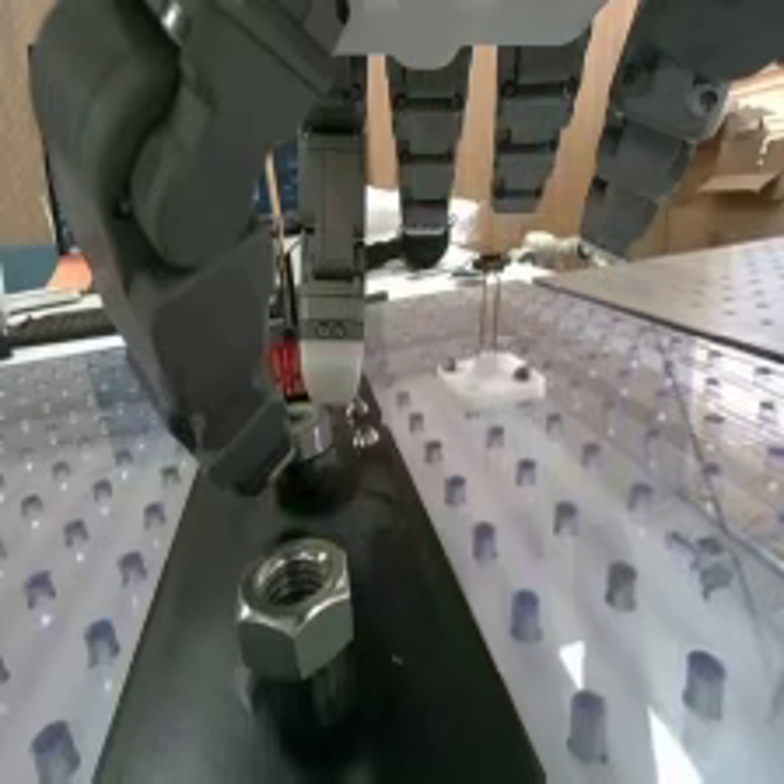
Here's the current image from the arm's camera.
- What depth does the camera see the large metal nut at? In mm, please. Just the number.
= 75
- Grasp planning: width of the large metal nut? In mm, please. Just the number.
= 18
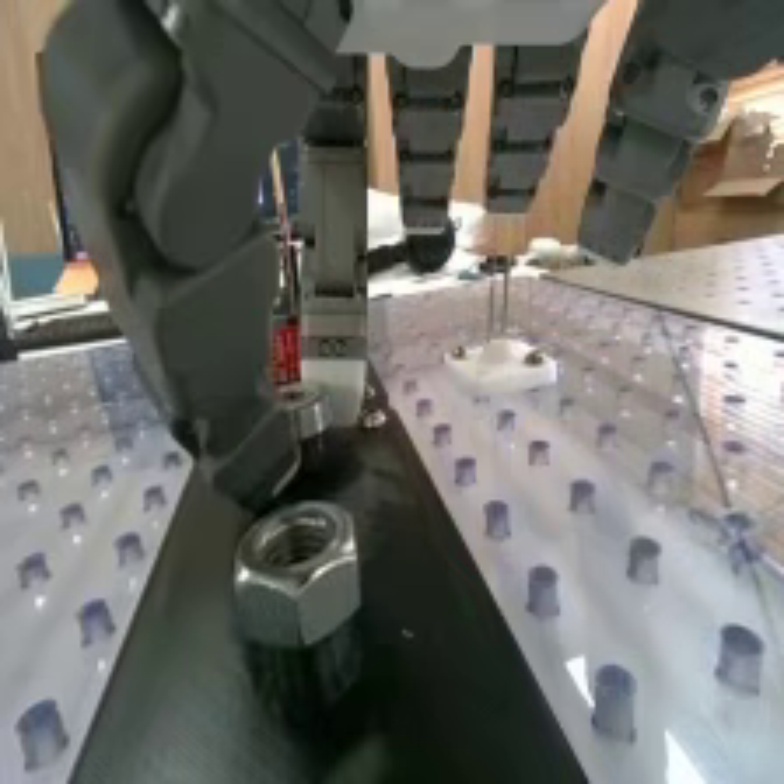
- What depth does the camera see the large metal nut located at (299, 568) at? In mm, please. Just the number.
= 71
